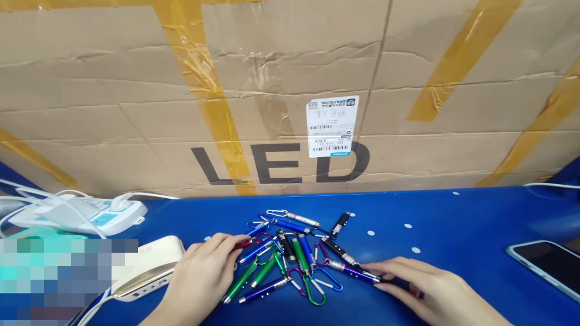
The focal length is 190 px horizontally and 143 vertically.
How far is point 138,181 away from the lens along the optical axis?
399mm

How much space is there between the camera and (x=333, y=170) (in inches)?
14.84

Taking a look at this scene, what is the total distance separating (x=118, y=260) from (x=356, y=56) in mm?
448

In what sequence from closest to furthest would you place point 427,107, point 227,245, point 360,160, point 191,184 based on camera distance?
point 227,245, point 427,107, point 360,160, point 191,184

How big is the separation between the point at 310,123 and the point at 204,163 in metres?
0.227

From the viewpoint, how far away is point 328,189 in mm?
408

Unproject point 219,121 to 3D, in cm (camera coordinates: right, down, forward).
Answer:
(-11.5, -8.7, 30.8)

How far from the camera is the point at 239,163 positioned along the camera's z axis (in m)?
0.366

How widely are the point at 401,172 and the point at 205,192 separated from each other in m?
0.432

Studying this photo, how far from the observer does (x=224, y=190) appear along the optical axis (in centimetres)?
41.8

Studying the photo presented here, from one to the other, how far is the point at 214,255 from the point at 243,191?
0.227 metres

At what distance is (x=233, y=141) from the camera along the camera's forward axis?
33.5cm

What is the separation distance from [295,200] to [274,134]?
0.211m

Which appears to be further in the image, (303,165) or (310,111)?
(303,165)

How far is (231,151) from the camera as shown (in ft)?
1.144

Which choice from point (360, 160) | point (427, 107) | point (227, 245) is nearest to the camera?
point (227, 245)

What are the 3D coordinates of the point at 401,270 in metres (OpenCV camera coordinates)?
(0.118, 0.150, 0.182)

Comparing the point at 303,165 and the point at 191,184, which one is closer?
the point at 303,165

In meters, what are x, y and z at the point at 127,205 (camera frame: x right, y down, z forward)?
(-0.330, 0.114, 0.360)

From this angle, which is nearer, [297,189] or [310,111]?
[310,111]

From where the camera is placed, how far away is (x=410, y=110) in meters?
0.290

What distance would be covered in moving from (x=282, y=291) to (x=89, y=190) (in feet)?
1.675

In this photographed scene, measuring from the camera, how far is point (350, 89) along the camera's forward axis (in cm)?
27.2
